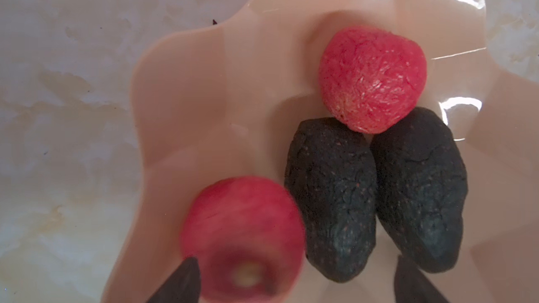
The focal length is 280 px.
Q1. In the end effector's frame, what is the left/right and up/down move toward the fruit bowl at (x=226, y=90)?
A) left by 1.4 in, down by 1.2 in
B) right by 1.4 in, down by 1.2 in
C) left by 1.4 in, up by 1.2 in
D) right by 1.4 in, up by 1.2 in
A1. C) left by 1.4 in, up by 1.2 in

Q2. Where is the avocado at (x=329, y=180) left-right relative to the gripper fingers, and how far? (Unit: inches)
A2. Right by 0.7 in

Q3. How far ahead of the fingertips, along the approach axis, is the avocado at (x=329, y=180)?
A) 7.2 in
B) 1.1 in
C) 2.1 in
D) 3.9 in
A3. C) 2.1 in

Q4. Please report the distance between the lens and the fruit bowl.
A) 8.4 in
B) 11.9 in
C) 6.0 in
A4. C) 6.0 in

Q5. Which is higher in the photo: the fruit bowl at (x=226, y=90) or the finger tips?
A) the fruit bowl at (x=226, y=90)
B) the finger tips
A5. A) the fruit bowl at (x=226, y=90)

